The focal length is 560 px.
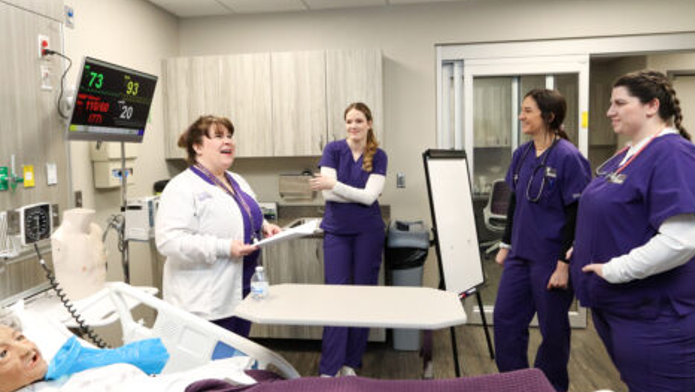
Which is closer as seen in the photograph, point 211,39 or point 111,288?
point 111,288

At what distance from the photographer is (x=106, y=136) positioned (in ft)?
8.88

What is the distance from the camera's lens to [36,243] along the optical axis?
234cm

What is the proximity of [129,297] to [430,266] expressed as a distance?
2.60m

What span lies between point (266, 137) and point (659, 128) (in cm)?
267

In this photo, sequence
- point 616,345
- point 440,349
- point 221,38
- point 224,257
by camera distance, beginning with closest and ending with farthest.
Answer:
point 616,345 < point 224,257 < point 440,349 < point 221,38

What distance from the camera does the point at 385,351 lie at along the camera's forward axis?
362 centimetres

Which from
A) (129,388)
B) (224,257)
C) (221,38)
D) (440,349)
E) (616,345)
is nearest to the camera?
(129,388)

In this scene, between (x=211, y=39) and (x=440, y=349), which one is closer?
(x=440, y=349)

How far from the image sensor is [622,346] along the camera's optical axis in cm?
183

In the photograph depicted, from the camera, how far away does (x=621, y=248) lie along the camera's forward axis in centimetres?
184

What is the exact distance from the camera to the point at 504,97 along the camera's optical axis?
165 inches

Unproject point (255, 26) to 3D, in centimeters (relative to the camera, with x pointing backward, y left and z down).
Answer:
(-427, 70, -129)

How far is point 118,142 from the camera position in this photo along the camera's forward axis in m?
3.06

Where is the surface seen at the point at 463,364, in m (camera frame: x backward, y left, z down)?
(-3.39, -0.70, 1.03)

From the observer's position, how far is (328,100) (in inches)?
153

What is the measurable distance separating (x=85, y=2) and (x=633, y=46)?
3.56 metres

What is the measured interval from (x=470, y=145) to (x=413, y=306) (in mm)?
2502

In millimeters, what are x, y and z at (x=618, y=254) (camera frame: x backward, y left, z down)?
(-1847, -889, 192)

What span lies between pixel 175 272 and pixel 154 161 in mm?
1879

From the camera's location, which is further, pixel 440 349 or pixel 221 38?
pixel 221 38

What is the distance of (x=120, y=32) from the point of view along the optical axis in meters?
3.47

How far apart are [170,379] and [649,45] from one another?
12.8 feet
